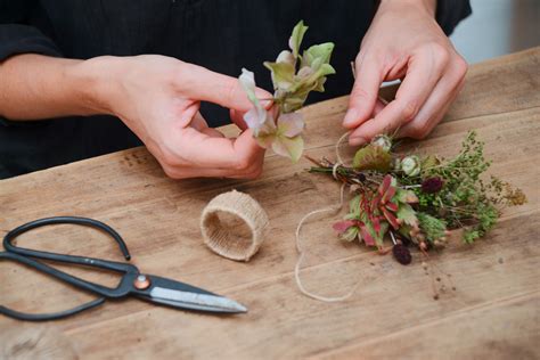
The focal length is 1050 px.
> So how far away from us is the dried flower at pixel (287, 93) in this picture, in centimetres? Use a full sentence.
The dried flower at pixel (287, 93) has a depth from the camera of 68.7 cm.
